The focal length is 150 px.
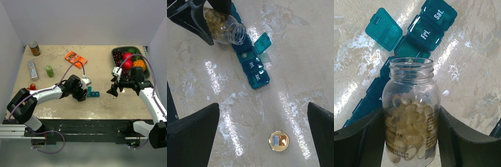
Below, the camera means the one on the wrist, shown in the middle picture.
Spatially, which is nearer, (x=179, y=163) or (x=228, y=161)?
(x=179, y=163)

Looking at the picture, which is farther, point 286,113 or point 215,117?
point 286,113

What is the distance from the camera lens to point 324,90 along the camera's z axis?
297mm

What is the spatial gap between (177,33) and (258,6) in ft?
0.648

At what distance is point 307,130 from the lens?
0.936 ft

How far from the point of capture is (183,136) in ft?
0.278

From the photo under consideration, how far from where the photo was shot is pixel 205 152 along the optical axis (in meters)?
0.116

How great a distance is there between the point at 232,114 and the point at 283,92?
0.112m

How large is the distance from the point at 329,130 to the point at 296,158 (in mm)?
219

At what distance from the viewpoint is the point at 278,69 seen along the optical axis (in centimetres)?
31.9

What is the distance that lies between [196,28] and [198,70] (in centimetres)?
10.4

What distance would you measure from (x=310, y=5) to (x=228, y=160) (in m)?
0.381

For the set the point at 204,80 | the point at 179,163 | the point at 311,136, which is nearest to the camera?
the point at 179,163

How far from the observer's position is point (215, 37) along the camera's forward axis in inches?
10.75

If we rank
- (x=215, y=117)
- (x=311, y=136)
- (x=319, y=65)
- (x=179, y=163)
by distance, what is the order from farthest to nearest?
(x=319, y=65) → (x=311, y=136) → (x=215, y=117) → (x=179, y=163)

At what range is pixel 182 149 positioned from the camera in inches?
3.32

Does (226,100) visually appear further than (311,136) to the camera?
Yes

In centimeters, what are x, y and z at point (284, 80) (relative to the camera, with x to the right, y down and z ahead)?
(7.2, -0.6, 31.2)

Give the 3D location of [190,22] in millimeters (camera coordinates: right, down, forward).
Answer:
(-96, -98, 253)

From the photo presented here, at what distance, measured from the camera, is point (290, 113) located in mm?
296

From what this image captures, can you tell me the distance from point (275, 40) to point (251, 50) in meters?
0.064

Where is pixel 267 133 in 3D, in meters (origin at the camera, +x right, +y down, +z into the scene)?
(0.034, 0.099, 0.294)

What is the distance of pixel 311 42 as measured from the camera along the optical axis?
0.322 metres
